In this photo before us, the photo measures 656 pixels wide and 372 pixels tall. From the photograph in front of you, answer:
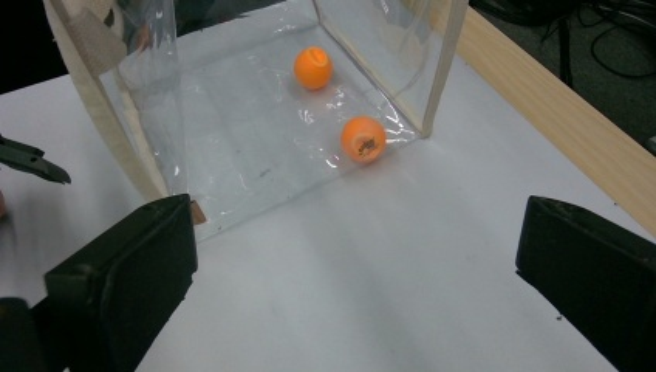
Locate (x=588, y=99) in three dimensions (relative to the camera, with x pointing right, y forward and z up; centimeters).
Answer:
(92.4, 117.9, 30.2)

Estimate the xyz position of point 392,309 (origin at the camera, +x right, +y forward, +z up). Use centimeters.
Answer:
(4.9, 25.3, -9.3)

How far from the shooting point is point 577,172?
1.007 ft

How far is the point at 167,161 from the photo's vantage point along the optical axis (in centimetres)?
31.6

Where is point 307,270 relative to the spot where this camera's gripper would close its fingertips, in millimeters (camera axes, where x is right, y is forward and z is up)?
(-25, 156, -61)

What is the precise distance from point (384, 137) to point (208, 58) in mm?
231

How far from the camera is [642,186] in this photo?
0.320 meters

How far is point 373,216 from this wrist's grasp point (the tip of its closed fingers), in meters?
0.181

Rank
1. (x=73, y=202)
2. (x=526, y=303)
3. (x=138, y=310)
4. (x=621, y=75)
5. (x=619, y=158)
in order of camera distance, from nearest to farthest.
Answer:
(x=138, y=310) → (x=526, y=303) → (x=73, y=202) → (x=619, y=158) → (x=621, y=75)

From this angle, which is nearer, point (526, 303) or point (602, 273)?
point (602, 273)

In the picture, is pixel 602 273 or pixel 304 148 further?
pixel 304 148

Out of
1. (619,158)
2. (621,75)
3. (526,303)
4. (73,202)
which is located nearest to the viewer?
(526,303)

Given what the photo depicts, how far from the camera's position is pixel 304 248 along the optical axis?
0.908 feet

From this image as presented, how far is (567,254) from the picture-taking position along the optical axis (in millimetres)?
74

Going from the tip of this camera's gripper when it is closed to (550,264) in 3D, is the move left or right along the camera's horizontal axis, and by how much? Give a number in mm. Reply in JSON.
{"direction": "right", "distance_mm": 44}

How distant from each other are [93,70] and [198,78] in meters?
0.229

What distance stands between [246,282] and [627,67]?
161.8 cm

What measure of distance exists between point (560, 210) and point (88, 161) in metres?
0.373

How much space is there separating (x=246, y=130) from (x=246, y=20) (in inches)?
6.60

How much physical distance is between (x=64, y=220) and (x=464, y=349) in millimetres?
343

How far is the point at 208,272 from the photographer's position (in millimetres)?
269

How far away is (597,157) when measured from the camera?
338mm

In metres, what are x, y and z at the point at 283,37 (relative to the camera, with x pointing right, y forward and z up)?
(-0.052, 0.400, 0.176)

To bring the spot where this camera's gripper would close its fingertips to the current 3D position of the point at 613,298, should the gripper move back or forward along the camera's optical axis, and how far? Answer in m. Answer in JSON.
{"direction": "back", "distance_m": 0.047}

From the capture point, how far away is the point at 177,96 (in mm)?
355

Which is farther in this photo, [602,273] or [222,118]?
[222,118]

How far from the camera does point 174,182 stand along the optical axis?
30.4 cm
